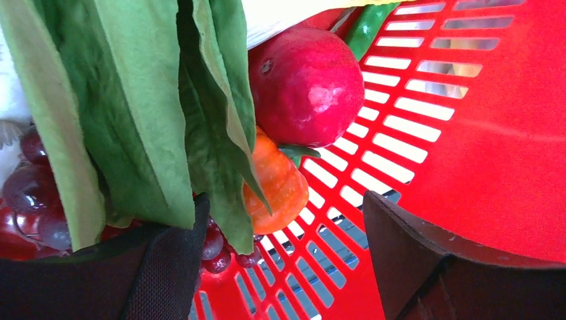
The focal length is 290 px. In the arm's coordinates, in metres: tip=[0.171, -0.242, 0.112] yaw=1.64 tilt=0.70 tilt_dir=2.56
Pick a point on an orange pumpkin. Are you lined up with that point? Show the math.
Orange pumpkin: pixel (281, 179)
Going straight down, the gripper lands at: (275, 186)
Gap right in the image ≈ 0.004 m
Gap up in the image ≈ 0.003 m
Image right, in the arm's axes = (cos(yaw), sin(yaw)) = (cos(1.64), sin(1.64)) = (-0.069, 0.998)
Image up, in the arm's axes = (-sin(yaw), cos(yaw)) = (-0.998, -0.069)
Move = gap right × image right + gap up × image up = 0.004 × (-0.069, 0.998) + 0.003 × (-0.998, -0.069) = (-0.003, 0.004) m
Goal = tip + move = (0.171, -0.242) + (-0.003, 0.004) = (0.168, -0.238) m
Distance to move = √((-0.003)² + 0.004²) = 0.005 m
Lined up (within 0.02 m)? 0.005 < 0.02, so yes
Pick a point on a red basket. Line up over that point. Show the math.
Red basket: pixel (456, 143)
Going straight down, the gripper lands at: (275, 186)
Gap right in the image ≈ 0.096 m
Gap up in the image ≈ 0.023 m
Image right, in the arm's axes = (cos(yaw), sin(yaw)) = (cos(1.64), sin(1.64)) = (-0.069, 0.998)
Image up, in the arm's axes = (-sin(yaw), cos(yaw)) = (-0.998, -0.069)
Move = gap right × image right + gap up × image up = 0.096 × (-0.069, 0.998) + 0.023 × (-0.998, -0.069) = (-0.030, 0.094) m
Goal = tip + move = (0.171, -0.242) + (-0.030, 0.094) = (0.141, -0.148) m
Distance to move = √((-0.030)² + 0.094²) = 0.099 m
Lined up before moving (within 0.02 m)? 0.099 ≥ 0.02, so no
